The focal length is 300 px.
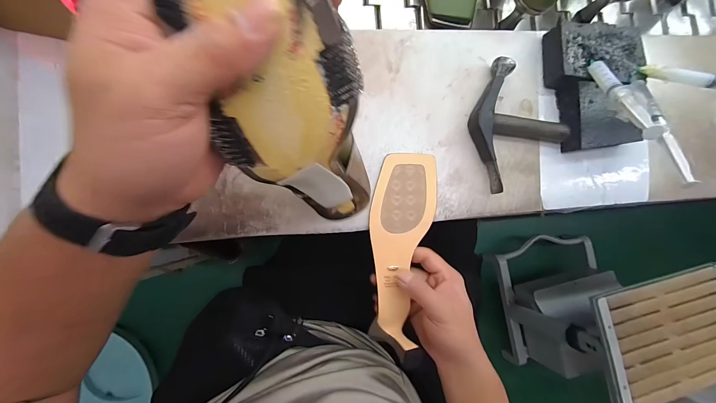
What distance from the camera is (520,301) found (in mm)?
1037

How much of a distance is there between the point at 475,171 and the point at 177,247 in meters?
0.63

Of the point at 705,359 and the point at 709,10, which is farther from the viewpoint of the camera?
the point at 705,359

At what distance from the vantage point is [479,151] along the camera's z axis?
1.284 feet

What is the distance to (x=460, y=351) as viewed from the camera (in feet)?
1.08

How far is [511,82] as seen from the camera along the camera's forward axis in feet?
1.34

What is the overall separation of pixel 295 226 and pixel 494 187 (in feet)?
0.84

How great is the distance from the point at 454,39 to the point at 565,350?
955 millimetres

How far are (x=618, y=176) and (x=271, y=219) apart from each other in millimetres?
481

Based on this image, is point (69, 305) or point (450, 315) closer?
point (69, 305)

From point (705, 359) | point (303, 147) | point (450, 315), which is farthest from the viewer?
point (705, 359)

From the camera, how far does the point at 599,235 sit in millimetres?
1085

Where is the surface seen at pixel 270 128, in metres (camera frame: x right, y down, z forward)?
(-0.047, -0.039, 0.163)

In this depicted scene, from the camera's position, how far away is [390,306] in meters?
0.36

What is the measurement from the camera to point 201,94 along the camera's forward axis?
4.91 inches

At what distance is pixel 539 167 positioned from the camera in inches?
16.11

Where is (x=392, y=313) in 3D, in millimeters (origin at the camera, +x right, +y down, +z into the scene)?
(41, 134, 359)

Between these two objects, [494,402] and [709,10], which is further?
[709,10]

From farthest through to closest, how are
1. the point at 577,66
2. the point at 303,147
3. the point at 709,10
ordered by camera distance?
1. the point at 709,10
2. the point at 577,66
3. the point at 303,147

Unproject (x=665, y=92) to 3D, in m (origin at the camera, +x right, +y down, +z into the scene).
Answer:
(0.475, -0.168, 0.467)

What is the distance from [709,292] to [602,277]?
0.26 m

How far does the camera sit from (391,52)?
0.39 meters
